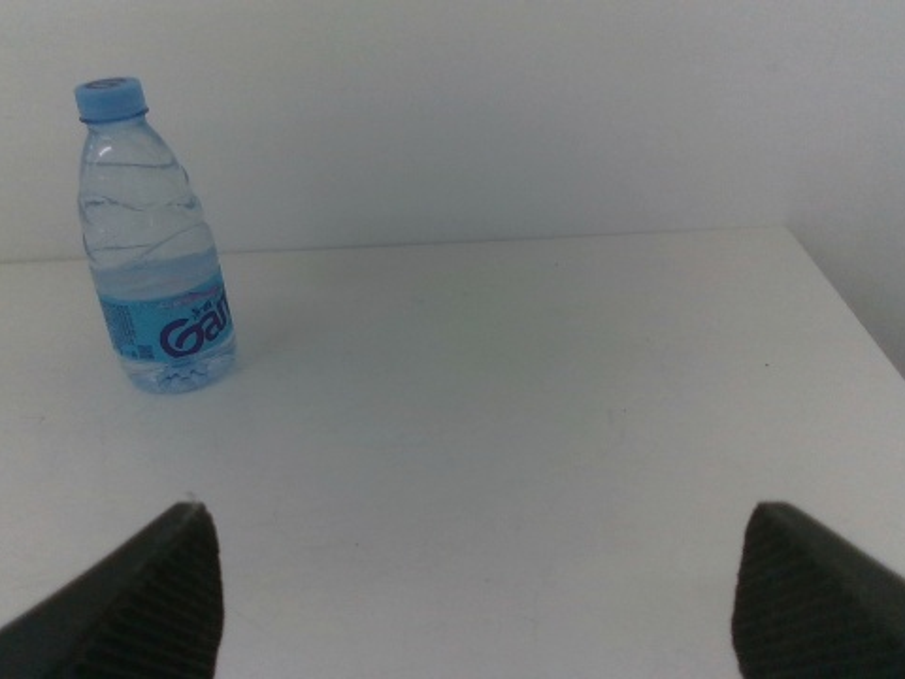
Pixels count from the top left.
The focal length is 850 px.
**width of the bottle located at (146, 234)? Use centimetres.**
~6.1cm

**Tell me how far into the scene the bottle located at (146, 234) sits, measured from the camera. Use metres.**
~0.439m

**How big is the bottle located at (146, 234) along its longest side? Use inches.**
~6.6in

